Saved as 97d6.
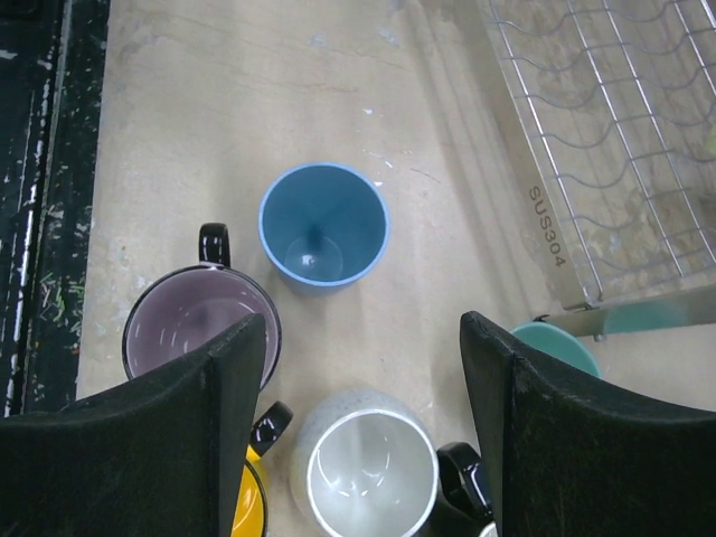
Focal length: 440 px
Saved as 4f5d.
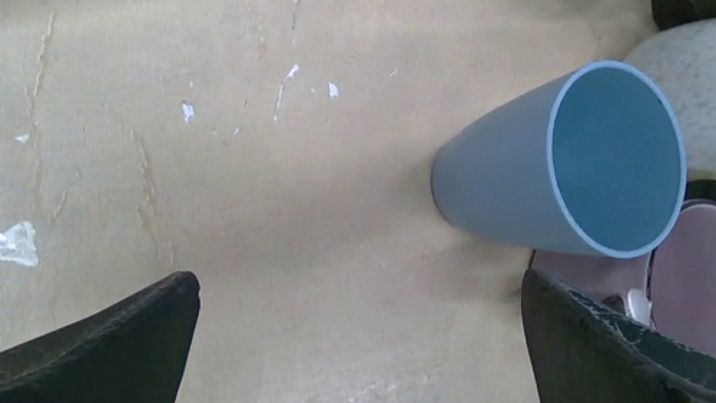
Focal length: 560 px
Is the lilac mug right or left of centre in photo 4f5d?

right

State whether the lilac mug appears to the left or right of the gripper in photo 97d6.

left

